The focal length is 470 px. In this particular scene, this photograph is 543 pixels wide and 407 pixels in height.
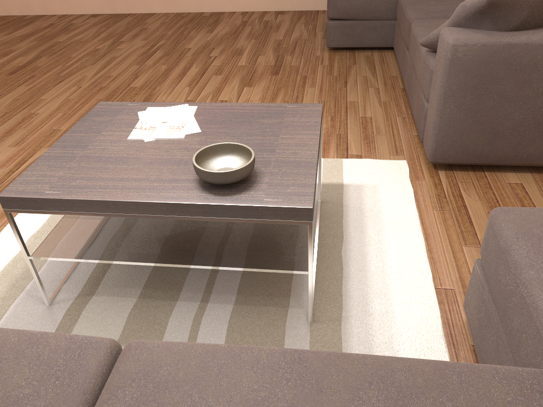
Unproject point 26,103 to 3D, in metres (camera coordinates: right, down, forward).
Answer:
(-2.04, -0.83, 3.90)

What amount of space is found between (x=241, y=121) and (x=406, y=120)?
166cm

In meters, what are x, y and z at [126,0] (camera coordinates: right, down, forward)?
(-1.98, -2.77, 6.43)

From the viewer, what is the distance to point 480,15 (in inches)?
91.6

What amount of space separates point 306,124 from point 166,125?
614mm

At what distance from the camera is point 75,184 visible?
1.70 metres

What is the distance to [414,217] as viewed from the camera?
92.9 inches

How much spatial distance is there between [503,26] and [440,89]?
41cm

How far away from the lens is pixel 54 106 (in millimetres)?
3807

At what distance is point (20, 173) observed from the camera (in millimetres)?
2929

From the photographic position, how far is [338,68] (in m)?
4.27

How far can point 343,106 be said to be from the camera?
3.56m

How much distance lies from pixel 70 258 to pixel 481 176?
7.14 ft

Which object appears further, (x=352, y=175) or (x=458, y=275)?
(x=352, y=175)

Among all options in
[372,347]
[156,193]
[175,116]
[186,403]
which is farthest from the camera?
[175,116]

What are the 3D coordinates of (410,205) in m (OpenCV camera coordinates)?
(0.72, 0.01, 2.44)

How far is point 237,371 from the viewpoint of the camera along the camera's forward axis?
1016mm

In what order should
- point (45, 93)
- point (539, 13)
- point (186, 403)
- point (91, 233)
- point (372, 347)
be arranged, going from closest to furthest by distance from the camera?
1. point (186, 403)
2. point (372, 347)
3. point (91, 233)
4. point (539, 13)
5. point (45, 93)

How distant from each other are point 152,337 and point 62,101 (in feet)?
9.18

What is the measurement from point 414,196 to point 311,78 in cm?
194

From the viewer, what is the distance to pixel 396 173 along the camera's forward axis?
2.71 m

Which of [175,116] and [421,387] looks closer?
[421,387]

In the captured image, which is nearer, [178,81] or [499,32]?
[499,32]
